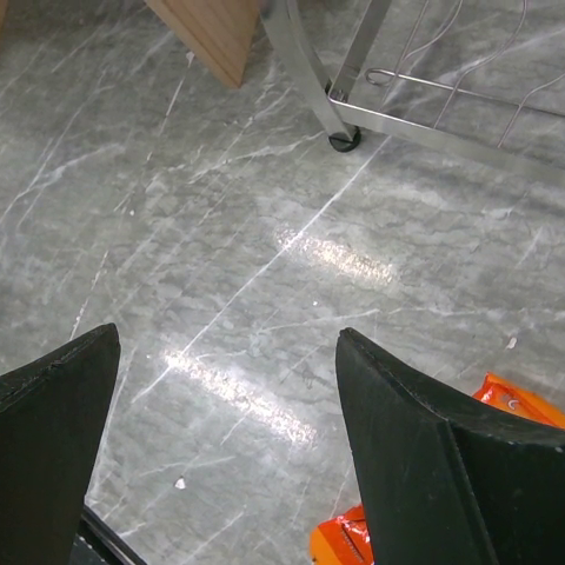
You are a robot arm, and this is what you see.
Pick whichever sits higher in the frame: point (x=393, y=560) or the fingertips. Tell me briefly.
The fingertips are higher in the frame.
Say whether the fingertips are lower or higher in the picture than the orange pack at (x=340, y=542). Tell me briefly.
In the picture, the fingertips appear higher than the orange pack at (x=340, y=542).
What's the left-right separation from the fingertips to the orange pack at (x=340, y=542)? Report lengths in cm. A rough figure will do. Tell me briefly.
Measured left/right from the fingertips, the orange pack at (x=340, y=542) sits 7 centimetres right.
